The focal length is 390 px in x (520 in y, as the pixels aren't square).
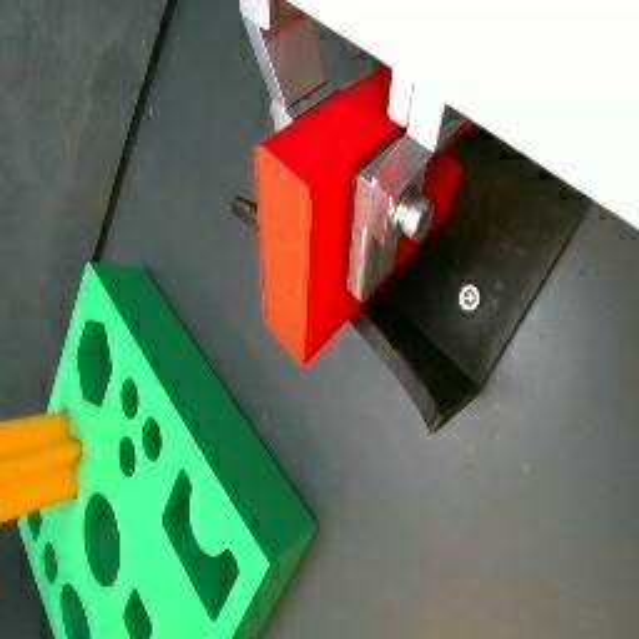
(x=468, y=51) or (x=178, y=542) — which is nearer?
(x=468, y=51)

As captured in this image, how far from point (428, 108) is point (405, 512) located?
0.166 meters

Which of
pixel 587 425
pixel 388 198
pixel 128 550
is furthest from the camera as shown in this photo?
pixel 128 550

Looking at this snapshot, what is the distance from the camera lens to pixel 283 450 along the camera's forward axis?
0.263 m

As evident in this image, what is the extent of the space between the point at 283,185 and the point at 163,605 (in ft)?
0.777

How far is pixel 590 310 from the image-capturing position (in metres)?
0.171

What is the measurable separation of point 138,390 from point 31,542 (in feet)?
0.690

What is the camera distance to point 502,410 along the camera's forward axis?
190 mm

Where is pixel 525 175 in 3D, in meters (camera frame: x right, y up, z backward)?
(0.098, 0.050, -0.178)

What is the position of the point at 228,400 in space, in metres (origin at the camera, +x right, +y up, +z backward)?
(-0.061, -0.043, -0.284)

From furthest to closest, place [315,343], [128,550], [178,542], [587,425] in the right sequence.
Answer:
1. [128,550]
2. [178,542]
3. [587,425]
4. [315,343]

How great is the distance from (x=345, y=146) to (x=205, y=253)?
20.8 centimetres

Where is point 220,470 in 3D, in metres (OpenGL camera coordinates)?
(-0.055, -0.067, -0.234)

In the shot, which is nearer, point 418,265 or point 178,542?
point 418,265

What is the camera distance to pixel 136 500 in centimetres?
27.1

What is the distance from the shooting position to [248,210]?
18.6cm

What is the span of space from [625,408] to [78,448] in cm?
35.5

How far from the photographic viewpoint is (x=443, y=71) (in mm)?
76

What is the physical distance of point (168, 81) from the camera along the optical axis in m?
0.331

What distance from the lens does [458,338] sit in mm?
194

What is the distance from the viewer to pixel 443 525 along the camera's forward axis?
20.5 centimetres

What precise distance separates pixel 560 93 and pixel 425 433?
6.60 inches

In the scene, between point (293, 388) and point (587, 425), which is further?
point (293, 388)
